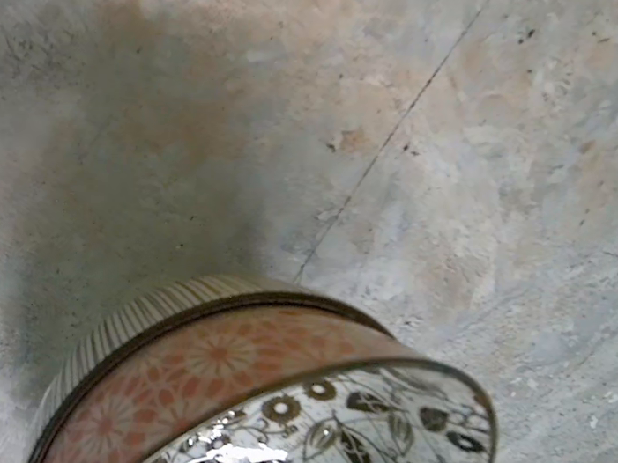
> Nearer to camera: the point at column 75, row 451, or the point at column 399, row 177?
the point at column 75, row 451
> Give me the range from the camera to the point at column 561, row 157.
25.3 cm
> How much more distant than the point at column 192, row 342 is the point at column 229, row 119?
6.1 cm
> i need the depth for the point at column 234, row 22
17.3 cm
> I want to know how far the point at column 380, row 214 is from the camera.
22.2 cm
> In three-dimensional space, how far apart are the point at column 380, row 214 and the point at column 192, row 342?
11.4 cm
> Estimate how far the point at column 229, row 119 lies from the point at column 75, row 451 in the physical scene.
10.5 cm
